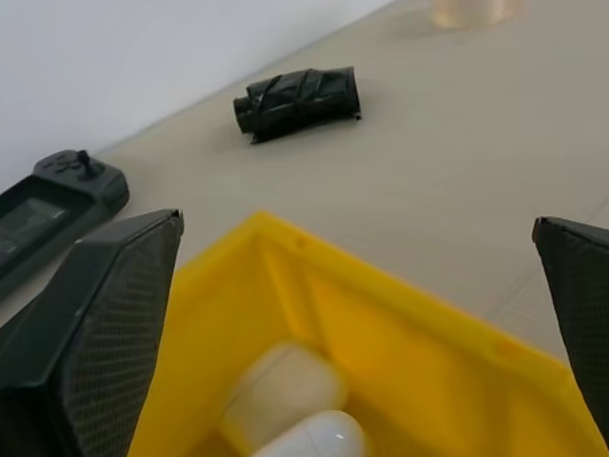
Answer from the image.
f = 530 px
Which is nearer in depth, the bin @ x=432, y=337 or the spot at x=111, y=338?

spot at x=111, y=338

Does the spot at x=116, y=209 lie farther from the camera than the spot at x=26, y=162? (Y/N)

N

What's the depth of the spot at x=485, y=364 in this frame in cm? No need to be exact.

16

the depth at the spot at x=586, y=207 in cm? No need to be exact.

31

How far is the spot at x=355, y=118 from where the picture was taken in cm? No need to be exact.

48

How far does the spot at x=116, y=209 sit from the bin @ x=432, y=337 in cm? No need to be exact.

35

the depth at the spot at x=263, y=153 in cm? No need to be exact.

48

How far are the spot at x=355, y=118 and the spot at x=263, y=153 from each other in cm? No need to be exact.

9

